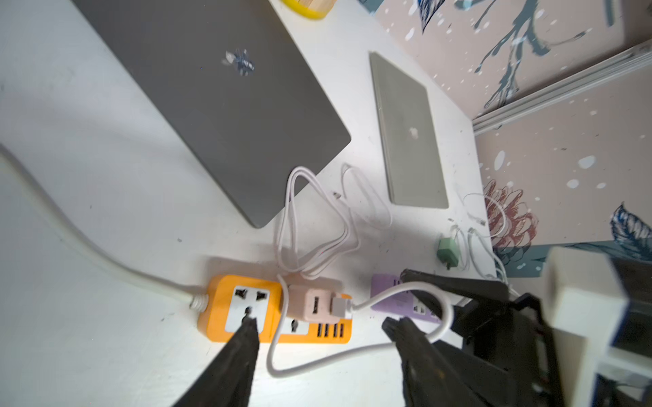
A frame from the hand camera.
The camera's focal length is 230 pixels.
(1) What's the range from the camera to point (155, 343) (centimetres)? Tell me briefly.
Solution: Seen from the camera, point (155, 343) lies at a depth of 17.9 centimetres.
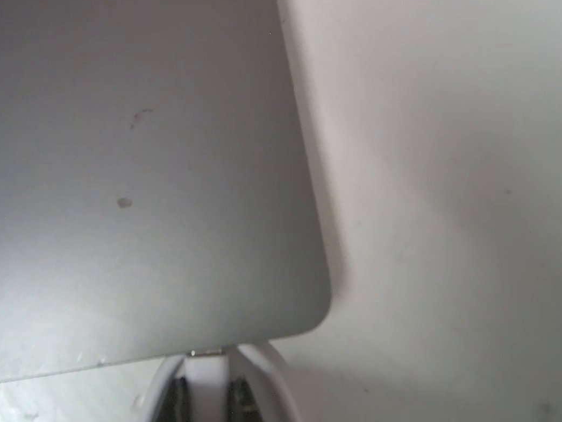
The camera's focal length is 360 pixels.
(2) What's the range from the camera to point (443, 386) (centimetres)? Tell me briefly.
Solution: Seen from the camera, point (443, 386) lies at a depth of 11.1 centimetres.
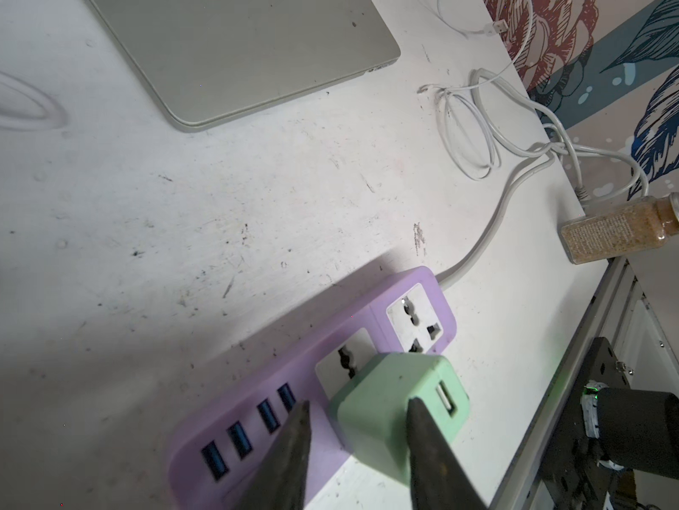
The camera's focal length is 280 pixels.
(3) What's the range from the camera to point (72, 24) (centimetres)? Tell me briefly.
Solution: Seen from the camera, point (72, 24) lies at a depth of 14.5 centimetres.
